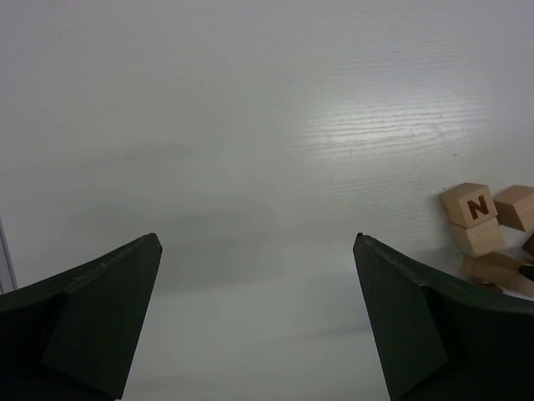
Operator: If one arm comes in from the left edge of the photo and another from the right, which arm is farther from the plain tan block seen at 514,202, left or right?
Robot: left
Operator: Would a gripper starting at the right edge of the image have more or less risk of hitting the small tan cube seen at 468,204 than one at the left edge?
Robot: more
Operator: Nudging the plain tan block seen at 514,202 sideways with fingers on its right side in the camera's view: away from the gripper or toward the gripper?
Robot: toward the gripper
